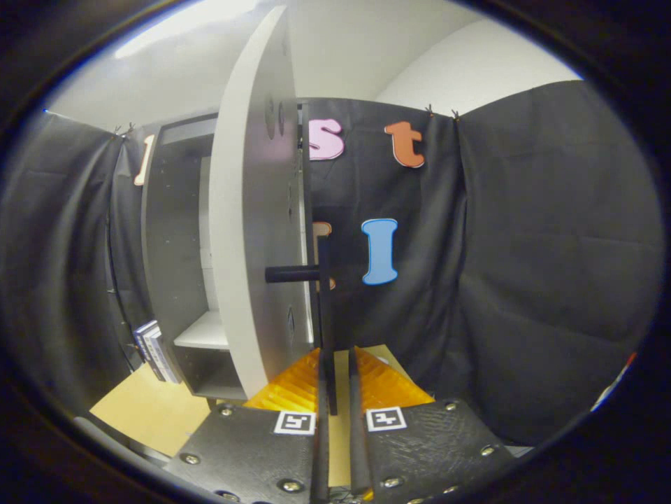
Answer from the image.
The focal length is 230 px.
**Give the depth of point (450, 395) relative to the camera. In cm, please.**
91.6 centimeters

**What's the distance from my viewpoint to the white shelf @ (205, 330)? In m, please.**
0.512 meters

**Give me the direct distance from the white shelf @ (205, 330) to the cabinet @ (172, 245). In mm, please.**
276 millimeters

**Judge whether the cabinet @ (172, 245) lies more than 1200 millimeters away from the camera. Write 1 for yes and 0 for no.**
0

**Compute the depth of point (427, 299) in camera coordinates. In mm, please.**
979 millimeters

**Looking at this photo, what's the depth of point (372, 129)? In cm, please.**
84.5 centimeters

